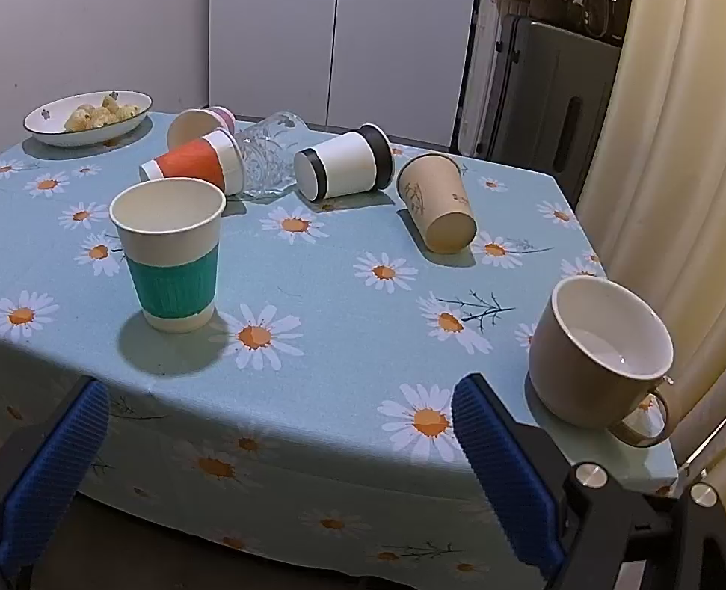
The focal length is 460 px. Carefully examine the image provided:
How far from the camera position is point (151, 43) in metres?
1.199

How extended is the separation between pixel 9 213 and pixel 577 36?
4.236 feet

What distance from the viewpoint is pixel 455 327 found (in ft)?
1.167

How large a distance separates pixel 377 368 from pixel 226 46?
169.3 centimetres

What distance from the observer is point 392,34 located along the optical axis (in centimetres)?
149.3

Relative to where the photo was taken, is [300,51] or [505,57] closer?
[505,57]

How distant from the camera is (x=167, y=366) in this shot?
10.97 inches

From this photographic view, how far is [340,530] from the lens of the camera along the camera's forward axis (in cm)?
32.9

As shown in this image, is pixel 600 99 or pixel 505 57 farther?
pixel 505 57

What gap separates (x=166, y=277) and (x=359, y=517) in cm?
21.5

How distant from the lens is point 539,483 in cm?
7.8

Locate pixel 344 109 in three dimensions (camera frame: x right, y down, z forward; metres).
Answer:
(-0.056, -0.718, 1.690)

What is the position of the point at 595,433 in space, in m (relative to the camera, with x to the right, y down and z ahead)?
(0.168, 0.098, 0.286)

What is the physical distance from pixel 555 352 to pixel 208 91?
185.8 cm

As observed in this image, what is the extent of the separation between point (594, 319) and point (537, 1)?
1174mm

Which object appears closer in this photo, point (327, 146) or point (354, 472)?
point (354, 472)

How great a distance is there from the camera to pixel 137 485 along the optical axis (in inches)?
13.75

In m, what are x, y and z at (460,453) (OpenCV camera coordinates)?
(0.061, 0.096, 0.264)

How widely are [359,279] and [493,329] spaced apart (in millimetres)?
119

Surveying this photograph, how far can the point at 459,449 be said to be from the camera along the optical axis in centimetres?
26.7

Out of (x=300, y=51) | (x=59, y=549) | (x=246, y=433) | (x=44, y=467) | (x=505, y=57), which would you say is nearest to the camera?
(x=44, y=467)

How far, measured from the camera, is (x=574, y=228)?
0.523 m

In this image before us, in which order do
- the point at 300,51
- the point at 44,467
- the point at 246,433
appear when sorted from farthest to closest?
the point at 300,51 > the point at 246,433 > the point at 44,467
